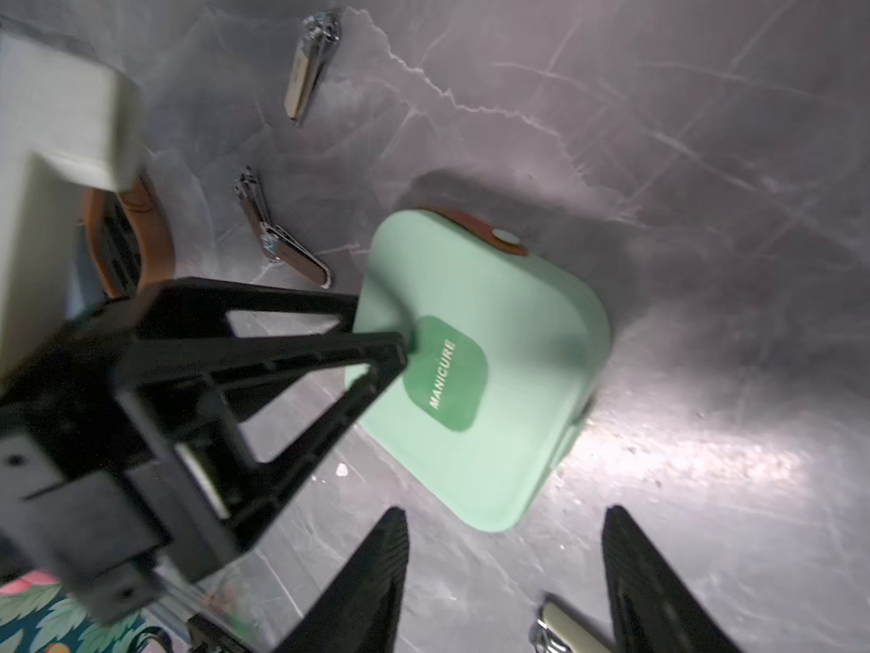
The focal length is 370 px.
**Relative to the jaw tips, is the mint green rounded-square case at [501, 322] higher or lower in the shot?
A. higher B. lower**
A

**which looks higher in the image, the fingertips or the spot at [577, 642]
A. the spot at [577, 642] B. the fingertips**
B

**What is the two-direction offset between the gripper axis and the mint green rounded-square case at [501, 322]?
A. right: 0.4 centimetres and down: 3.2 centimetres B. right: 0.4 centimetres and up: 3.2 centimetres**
B

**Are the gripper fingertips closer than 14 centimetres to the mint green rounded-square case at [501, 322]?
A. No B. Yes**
B

